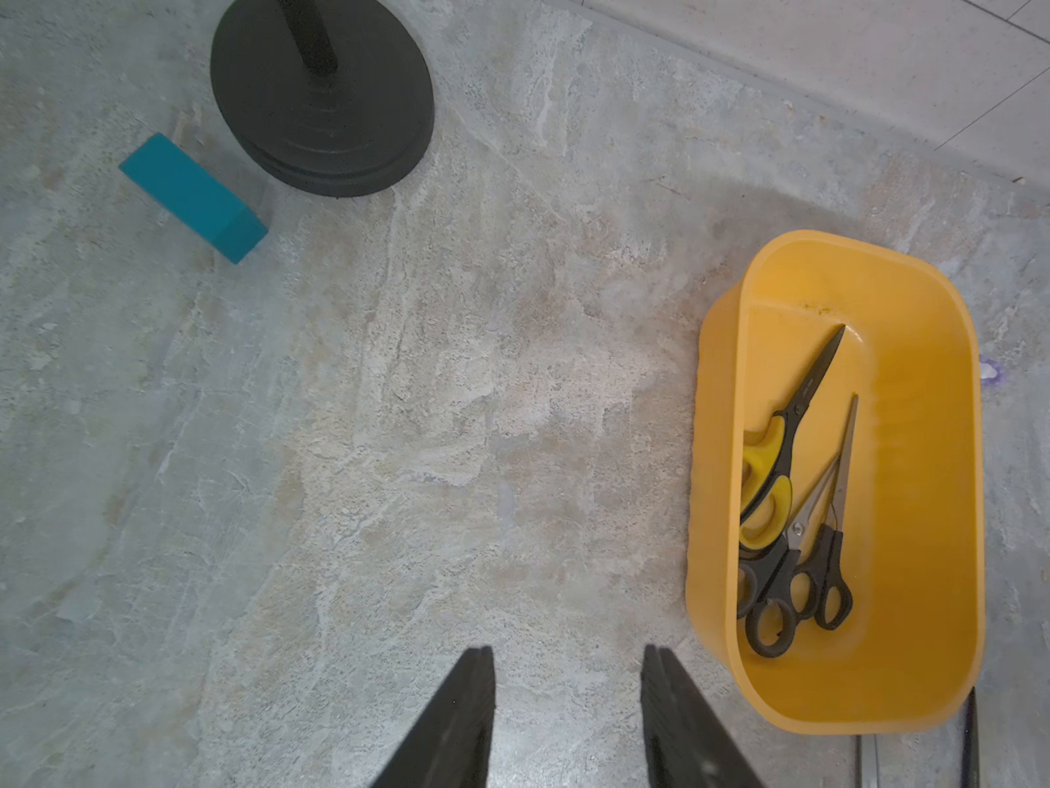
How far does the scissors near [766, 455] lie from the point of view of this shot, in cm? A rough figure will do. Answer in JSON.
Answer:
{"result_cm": 28}
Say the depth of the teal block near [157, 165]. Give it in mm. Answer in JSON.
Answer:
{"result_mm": 204}
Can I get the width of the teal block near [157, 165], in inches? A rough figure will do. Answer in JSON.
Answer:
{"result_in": 1}
